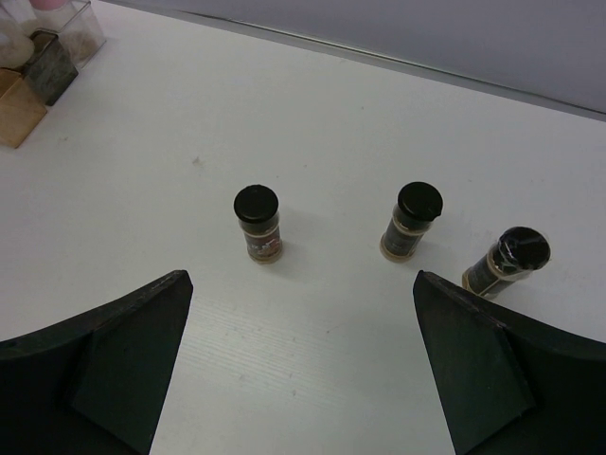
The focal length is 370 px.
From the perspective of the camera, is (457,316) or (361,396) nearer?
(457,316)

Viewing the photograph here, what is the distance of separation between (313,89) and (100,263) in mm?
367

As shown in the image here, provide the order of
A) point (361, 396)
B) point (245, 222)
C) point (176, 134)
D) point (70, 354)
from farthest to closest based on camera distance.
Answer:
point (176, 134) > point (361, 396) > point (245, 222) > point (70, 354)

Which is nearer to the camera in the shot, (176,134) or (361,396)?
(361,396)

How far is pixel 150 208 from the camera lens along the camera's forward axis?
455 millimetres

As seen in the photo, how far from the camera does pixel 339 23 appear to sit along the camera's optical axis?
1.897 feet

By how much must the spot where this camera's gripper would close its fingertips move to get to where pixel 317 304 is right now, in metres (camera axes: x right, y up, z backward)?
(0.019, -0.063, -0.250)

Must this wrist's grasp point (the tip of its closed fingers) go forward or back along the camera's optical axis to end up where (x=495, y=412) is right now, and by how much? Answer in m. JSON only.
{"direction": "back", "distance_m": 0.065}

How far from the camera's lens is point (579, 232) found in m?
0.44

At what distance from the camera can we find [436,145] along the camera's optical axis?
49.7 cm

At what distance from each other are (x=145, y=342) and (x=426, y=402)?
32.6cm

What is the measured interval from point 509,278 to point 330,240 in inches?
7.30

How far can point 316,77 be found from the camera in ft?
1.83

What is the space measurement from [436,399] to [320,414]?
0.11 m

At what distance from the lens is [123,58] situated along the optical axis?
0.58 meters

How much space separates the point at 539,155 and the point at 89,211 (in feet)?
1.90

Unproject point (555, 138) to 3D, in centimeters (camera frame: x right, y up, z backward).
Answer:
(34.7, 11.8, -50.1)

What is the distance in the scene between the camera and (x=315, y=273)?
415mm

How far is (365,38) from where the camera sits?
58.5 centimetres

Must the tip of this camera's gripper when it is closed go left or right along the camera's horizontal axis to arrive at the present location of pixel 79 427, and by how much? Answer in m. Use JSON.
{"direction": "left", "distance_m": 0.047}

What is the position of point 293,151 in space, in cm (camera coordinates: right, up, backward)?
(-0.9, 9.9, -49.3)

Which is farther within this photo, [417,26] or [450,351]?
[417,26]

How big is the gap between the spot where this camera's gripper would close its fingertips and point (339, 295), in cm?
26.3

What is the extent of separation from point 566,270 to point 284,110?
1.317 feet

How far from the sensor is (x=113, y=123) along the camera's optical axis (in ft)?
1.70

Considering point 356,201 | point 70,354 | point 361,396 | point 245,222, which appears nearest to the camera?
point 70,354

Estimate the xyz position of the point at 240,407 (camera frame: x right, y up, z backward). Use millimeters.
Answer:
(-56, -172, -353)
